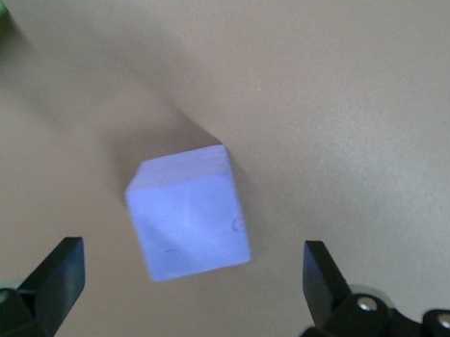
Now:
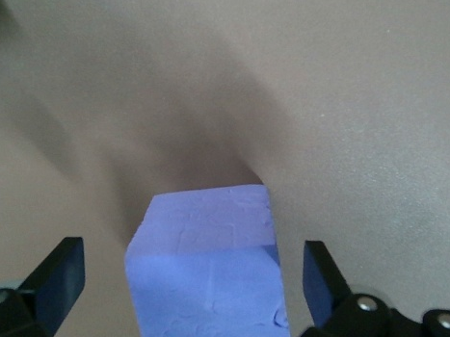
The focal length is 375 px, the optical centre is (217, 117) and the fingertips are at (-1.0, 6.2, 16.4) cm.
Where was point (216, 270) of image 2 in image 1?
[190, 195]
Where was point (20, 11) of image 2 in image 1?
[32, 34]
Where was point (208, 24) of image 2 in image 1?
[170, 31]
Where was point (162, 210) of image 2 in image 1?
[149, 168]
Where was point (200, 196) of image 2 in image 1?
[177, 157]
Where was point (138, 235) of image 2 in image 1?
[133, 182]
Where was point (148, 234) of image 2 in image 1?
[141, 180]
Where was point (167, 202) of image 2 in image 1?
[152, 163]
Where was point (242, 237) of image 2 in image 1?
[206, 172]
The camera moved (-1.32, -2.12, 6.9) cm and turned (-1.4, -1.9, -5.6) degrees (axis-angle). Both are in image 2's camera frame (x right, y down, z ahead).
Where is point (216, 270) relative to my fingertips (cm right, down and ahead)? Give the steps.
Same point in image 1: (190, 195)
Lens distortion: small
Without the rotation = (190, 195) rotated by (1.4, 1.9, 5.6) degrees = (196, 183)
Disparity in y = 183 − 270 = -87 px
Pixels from centre = 183 − 117 = 66 px
Depth = (focal length × move down − pixels from centre × move ahead) ÷ disparity = (375 × (-2.12) − 66 × 6.9) ÷ (-87) = (-795 − 455.4) ÷ (-87) = -1250.4 ÷ (-87) = 14.4 cm
Right of the camera = (x − centre x) × depth ÷ focal length = (216 − 217) × 14.4 ÷ 375 = 0.0 cm
Down from the camera = (y − centre y) × depth ÷ focal length = (270 − 117) × 14.4 ÷ 375 = 5.9 cm
Offset = (right, down, depth) − fingertips = (0.0, 5.9, 14.4) − (-1.0, 6.2, 16.4) = (1.0, -0.3, -2.0) cm
Is that point where the fingertips would close? yes
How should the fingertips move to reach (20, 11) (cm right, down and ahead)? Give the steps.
Same point in image 1: (32, 34)
Lens distortion: small
Without the rotation = (32, 34) rotated by (1.4, 1.9, 5.6) degrees = (55, 9)
Disparity in x = 55 − 20 = 35 px
Pixels from centre = 55 − 217 = -162 px
Depth = (focal length × move right − pixels from centre × move ahead) ÷ disparity = (375 × (-1.32) − (-162) × 6.9) ÷ 35 = (-495 − (-1117.8)) ÷ 35 = 622.8 ÷ 35 = 17.8 cm
Right of the camera ≈ -9.4 cm
Down from the camera ≈ -5.2 cm
Offset = (right, down, depth) − fingertips = (-9.4, -5.2, 17.8) − (-1.0, 6.2, 16.4) = (-8.4, -11.4, 1.4) cm
Is that point where the fingertips would close? no
